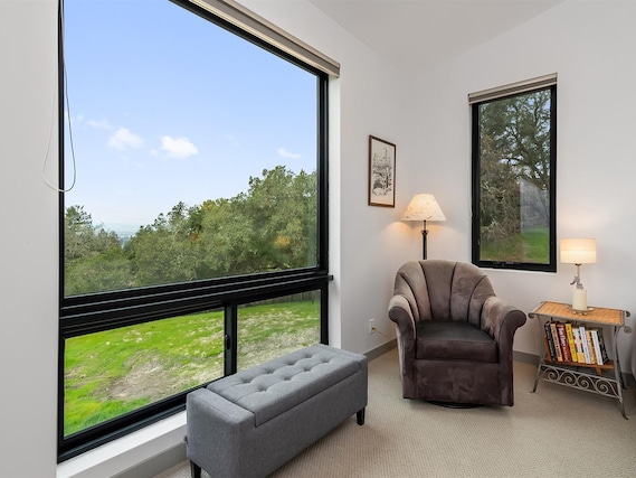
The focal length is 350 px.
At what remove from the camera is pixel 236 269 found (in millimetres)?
2190

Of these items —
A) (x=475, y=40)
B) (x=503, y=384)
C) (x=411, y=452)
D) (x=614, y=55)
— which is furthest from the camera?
(x=475, y=40)

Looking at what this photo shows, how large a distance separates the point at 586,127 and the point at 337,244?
214 centimetres

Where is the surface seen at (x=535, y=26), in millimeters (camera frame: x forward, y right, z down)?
(2936, 1822, -1775)

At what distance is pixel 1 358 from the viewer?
3.98 ft

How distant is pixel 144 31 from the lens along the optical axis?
176 centimetres

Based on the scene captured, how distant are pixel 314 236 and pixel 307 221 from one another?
14cm

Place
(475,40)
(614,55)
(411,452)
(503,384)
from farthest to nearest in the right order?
(475,40)
(614,55)
(503,384)
(411,452)

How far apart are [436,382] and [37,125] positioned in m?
2.42

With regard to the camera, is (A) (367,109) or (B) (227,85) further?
(A) (367,109)

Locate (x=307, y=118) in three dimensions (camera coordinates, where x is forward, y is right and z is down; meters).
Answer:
(2.71, -0.08, -0.93)

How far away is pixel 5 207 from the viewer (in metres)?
1.23

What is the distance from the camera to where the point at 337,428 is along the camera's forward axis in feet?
6.75

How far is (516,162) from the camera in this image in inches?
124

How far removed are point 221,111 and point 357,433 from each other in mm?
2045

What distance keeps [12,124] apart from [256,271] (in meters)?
1.41

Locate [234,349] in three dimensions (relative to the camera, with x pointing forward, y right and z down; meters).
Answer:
(2.15, -0.51, 0.68)

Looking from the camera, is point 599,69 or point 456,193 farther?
point 456,193

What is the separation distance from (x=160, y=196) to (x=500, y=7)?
2.91 meters

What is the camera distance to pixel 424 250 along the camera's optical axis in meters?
3.37

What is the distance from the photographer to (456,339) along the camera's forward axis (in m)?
2.22

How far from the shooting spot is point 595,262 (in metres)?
2.57
